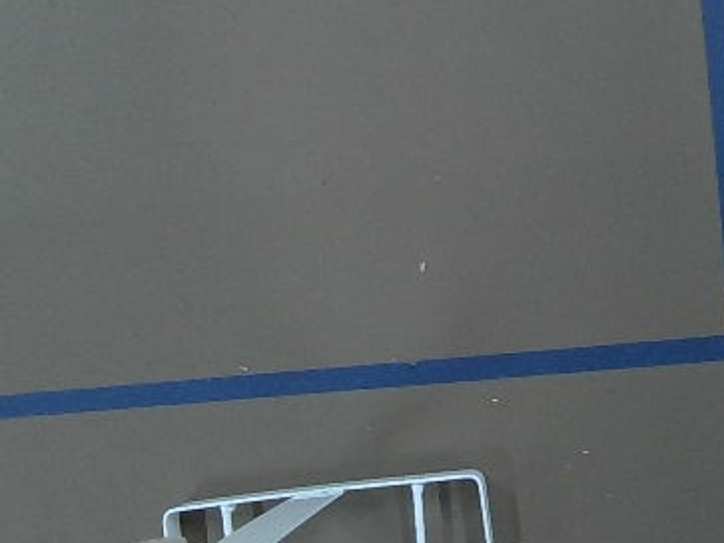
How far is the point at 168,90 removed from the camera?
1.349ft

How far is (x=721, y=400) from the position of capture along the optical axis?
13.90 inches

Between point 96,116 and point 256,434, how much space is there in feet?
0.506

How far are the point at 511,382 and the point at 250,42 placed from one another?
18.1 cm

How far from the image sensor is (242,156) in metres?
0.402

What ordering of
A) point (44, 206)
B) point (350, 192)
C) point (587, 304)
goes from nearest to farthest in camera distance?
1. point (587, 304)
2. point (350, 192)
3. point (44, 206)

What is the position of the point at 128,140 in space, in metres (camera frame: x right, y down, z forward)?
(-0.100, -0.056, 0.413)

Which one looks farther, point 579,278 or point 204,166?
point 204,166

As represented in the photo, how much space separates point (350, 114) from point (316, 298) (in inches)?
3.08

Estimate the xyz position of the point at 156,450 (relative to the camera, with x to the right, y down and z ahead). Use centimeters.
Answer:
(-8.7, 7.6, 39.9)

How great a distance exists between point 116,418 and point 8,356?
56mm

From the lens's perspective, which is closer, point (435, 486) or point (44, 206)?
point (435, 486)

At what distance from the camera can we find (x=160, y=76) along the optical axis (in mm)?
413

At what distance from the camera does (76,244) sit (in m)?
0.414

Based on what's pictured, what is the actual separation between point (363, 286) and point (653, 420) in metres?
0.129

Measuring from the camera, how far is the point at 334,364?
0.386 meters

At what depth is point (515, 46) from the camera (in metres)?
0.382

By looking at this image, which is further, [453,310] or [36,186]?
[36,186]

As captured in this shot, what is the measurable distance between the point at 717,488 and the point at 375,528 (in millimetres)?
138

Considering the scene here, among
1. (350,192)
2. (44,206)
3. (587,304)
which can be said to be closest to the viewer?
(587,304)

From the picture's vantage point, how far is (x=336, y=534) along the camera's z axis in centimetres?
37.8

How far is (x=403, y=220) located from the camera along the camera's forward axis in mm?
385

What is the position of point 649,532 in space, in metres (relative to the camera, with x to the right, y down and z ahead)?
(0.114, 0.103, 0.354)
